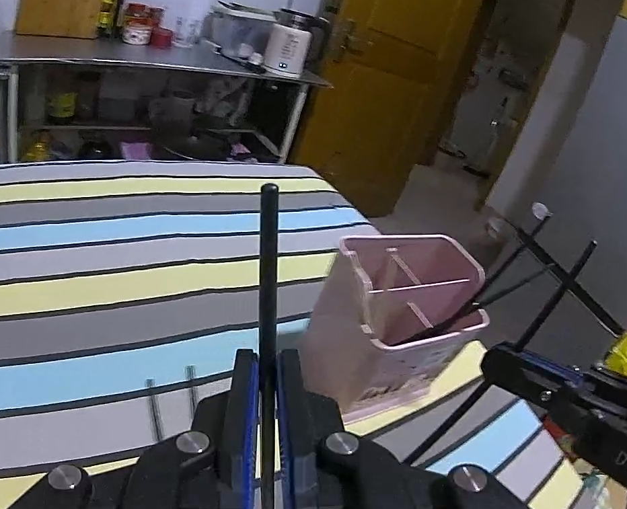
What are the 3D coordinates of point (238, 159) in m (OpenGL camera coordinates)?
(-0.280, 0.362, -1.520)

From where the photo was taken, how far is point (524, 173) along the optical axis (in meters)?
2.84

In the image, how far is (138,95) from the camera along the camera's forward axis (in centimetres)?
144.1

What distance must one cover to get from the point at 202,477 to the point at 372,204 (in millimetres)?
2275

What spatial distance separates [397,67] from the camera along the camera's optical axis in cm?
173.8

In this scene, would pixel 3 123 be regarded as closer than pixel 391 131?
Yes

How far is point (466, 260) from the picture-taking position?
1.293 feet

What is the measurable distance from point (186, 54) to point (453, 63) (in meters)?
1.38

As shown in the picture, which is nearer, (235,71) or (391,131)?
(235,71)

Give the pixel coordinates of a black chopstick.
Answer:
(270, 269)

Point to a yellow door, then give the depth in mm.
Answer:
(403, 40), 1652 mm

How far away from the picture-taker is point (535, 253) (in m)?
1.16

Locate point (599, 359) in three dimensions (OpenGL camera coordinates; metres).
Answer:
(0.853, -0.303, -0.977)

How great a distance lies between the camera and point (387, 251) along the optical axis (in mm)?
379

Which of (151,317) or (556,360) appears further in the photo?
(556,360)

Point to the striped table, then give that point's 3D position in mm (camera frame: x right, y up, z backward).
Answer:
[6,296], at (-300, -42, -324)

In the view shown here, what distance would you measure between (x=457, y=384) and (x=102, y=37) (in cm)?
158.0

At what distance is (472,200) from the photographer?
10.868 ft

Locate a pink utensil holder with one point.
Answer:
[399,329]

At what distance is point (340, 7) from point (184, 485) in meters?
1.69

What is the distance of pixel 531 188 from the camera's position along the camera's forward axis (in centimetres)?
281.2
